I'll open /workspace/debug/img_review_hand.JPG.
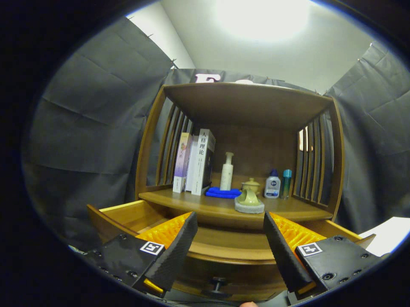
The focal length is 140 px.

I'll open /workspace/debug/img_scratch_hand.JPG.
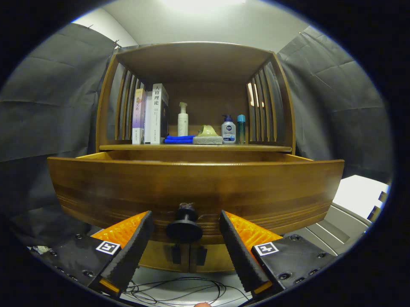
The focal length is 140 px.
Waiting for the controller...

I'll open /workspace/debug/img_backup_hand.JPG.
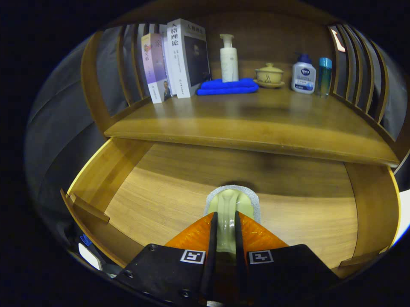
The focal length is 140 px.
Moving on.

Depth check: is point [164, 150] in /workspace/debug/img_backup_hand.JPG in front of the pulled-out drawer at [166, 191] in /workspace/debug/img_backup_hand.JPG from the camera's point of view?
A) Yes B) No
B) No
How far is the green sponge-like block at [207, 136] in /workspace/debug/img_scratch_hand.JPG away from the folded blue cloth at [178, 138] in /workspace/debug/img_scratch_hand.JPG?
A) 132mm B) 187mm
B) 187mm
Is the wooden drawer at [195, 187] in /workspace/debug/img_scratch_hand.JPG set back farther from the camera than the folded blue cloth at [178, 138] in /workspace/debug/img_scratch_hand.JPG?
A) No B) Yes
A) No
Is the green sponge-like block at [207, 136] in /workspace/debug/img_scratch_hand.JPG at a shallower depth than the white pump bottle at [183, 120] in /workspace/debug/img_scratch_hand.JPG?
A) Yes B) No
A) Yes
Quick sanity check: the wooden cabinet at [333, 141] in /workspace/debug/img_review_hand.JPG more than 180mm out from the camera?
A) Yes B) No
A) Yes
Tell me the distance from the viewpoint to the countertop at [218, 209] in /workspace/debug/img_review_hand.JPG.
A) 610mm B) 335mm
B) 335mm
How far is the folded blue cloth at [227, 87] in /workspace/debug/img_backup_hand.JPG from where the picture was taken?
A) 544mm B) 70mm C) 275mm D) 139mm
C) 275mm
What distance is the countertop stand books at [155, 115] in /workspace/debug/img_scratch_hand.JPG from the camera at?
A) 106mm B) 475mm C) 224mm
B) 475mm
